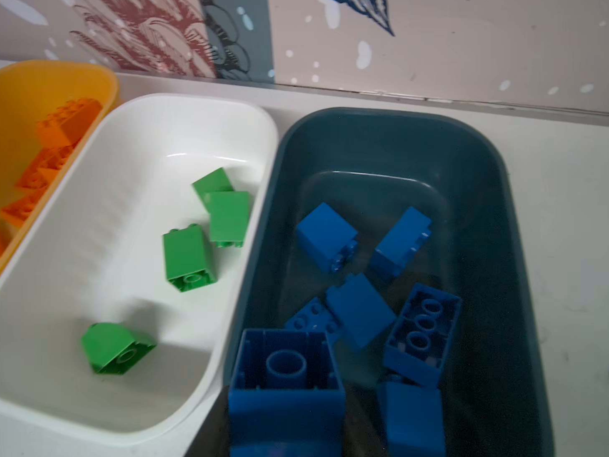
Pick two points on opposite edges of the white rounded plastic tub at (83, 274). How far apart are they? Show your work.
Physical size ≈ 24.7 cm
Opposite edges: (75, 436), (160, 94)
Size in pixels = √((160 − 75)² + (436 − 94)²) = 352 px
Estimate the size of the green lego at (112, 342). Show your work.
Physical size ≈ 4.1 cm
Opposite edges: (95, 323), (132, 365)
Size in pixels = √((132 − 95)² + (365 − 323)²) = 56 px
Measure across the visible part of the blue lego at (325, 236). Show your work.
Physical size ≈ 4.8 cm
Opposite edges: (306, 217), (349, 260)
Size in pixels = √((349 − 306)² + (260 − 217)²) = 61 px
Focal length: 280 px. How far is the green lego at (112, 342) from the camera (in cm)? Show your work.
Depth = focal length × physical size ÷ size in pixels = 280 × 4.1 ÷ 56 = 20.5 cm
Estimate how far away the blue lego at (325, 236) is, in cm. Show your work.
Depth = focal length × physical size ÷ size in pixels = 280 × 4.8 ÷ 61 = 22.0 cm
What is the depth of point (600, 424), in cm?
18.4
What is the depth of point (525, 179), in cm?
26.7
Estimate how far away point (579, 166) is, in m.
0.269
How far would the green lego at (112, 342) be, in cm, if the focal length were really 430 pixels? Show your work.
Depth = focal length × physical size ÷ size in pixels = 430 × 4.1 ÷ 56 = 31.5 cm
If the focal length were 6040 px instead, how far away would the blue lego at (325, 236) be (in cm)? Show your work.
Depth = focal length × physical size ÷ size in pixels = 6040 × 4.8 ÷ 61 = 475.3 cm
